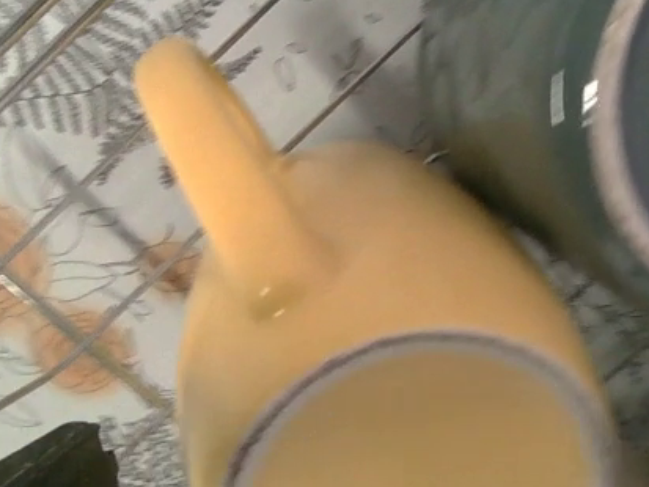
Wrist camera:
<question>Would you say the surface at (392, 58) is behind the surface at (564, 178), depth-wise, from the camera's view?</question>
<answer>Yes.</answer>
<question>Between the surface at (564, 178) and the surface at (392, 58), what's the distance, in cm? A rough figure will do.</question>
<answer>Estimated: 11 centimetres.</answer>
<question>What's the 3D distance the surface at (164, 58) to the surface at (238, 314), in cm? A rough figure will do.</question>
<answer>Just about 6 centimetres.</answer>
<question>Where along the depth axis is the surface at (164, 58), counting from the camera, in cm? A rough figure will do.</question>
<answer>I'd estimate 13 centimetres.</answer>
